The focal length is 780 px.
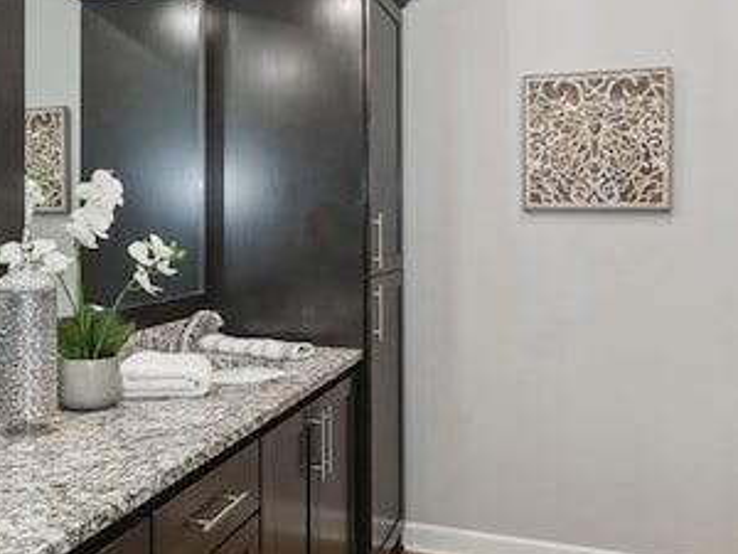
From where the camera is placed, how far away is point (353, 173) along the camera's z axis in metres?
2.61

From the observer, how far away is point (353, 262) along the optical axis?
264 centimetres

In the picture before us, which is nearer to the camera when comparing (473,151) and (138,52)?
(138,52)

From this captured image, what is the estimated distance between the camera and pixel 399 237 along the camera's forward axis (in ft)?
10.0

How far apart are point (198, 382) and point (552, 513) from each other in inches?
65.7

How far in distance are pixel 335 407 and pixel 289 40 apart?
4.09ft

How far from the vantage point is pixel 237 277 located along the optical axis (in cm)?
275

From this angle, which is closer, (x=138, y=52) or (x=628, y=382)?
(x=138, y=52)

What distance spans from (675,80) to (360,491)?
178 centimetres

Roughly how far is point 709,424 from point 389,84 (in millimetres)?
1641

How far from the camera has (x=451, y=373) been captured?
3090 mm

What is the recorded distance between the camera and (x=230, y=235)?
275cm

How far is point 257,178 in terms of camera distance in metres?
2.71

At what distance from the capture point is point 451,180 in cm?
302

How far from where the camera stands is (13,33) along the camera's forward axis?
1.70m

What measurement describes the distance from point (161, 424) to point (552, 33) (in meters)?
2.05

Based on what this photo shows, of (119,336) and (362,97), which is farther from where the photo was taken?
(362,97)

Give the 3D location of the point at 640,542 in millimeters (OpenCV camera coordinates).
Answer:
(955, 937, 2971)

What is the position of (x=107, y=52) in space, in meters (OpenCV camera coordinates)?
(-0.77, -0.65, 2.18)

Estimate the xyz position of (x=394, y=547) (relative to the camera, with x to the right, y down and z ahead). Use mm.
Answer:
(87, 1036, 3129)

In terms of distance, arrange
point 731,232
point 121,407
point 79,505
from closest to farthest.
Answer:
1. point 79,505
2. point 121,407
3. point 731,232

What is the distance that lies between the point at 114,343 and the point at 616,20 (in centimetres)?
209

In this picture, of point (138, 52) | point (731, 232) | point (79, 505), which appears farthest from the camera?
point (731, 232)
